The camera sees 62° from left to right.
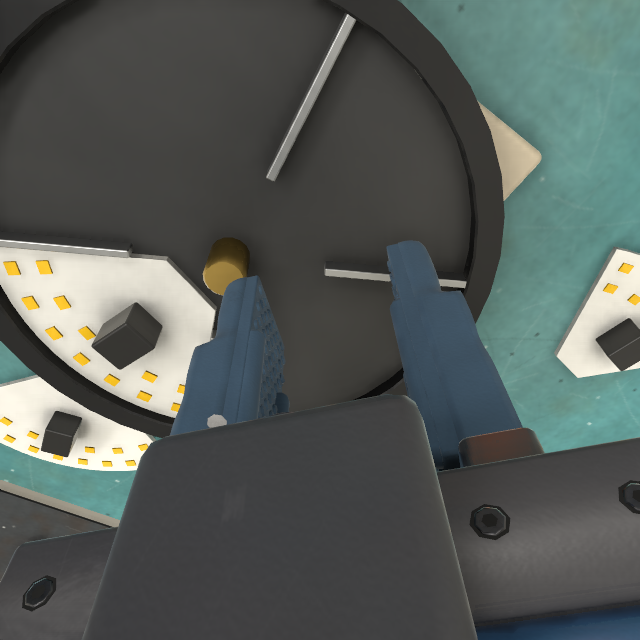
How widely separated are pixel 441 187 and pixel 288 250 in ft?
0.180

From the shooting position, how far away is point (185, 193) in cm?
17.0

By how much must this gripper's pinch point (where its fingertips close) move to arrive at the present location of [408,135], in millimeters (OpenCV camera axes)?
(23, -50, 3)

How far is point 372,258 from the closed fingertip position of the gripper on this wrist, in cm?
3.4

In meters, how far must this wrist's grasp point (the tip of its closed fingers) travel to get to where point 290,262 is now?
0.034

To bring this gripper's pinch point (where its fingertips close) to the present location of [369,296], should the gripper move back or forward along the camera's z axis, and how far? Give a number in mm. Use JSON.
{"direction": "forward", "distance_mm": 36}

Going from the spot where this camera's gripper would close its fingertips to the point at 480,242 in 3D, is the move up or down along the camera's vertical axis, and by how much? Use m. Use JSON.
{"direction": "up", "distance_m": 0.019}

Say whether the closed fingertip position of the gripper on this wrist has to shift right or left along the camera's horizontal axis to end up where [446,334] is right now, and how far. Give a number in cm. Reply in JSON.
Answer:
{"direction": "right", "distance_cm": 2.3}

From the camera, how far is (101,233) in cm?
17.8

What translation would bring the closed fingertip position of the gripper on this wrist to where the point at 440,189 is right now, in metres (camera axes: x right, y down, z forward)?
(0.035, -0.036, 0.013)

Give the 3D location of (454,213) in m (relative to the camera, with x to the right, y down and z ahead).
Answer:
(0.045, -0.036, 0.176)

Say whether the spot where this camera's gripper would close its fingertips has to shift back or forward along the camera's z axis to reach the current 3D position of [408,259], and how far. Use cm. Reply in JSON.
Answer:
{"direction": "back", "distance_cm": 2.1}

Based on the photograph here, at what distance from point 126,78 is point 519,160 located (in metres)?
0.140

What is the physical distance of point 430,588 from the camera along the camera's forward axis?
0.039m

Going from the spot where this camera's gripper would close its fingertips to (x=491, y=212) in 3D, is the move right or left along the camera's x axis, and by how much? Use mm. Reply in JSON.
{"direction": "right", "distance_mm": 51}

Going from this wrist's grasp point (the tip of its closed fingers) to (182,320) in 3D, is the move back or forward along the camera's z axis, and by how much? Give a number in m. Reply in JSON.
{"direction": "forward", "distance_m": 0.037}

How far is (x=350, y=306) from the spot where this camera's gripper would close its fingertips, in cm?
3.9

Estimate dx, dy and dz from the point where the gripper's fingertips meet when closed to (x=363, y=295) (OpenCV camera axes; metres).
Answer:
(0.012, -0.003, 0.036)

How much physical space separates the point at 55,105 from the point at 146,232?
45 millimetres

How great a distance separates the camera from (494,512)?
65 mm
